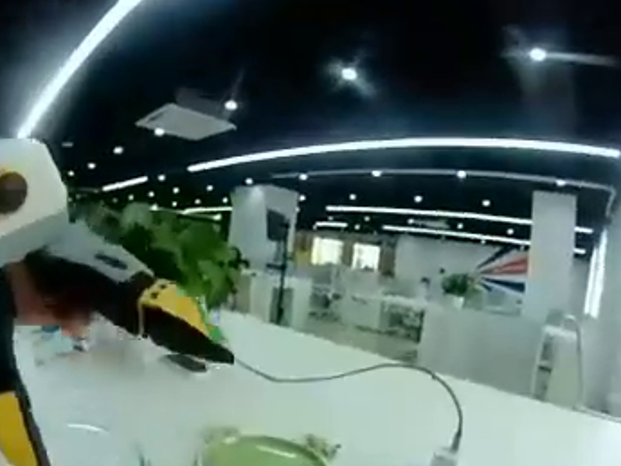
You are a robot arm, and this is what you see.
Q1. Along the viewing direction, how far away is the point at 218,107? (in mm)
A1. 4063 mm

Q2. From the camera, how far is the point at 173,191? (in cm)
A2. 580.1 cm

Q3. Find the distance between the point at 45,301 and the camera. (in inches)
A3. 7.3 in

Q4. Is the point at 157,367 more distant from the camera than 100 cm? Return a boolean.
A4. False

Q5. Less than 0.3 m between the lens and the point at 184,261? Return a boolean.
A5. False

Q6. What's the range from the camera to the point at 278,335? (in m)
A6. 1.225 m

